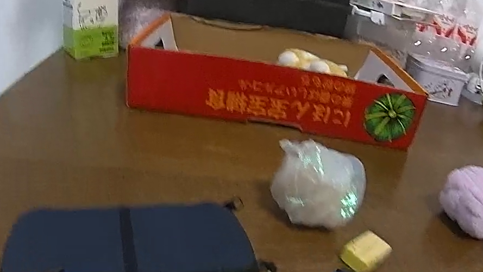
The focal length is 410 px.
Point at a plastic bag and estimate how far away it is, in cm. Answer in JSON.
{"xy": [319, 184], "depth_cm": 24.9}
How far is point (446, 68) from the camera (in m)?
0.591
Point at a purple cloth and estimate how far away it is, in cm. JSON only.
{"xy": [479, 198], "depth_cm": 27.2}
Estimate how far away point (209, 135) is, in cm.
39.8
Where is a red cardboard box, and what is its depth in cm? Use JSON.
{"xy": [186, 63], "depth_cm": 39.8}
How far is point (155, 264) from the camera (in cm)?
20.3
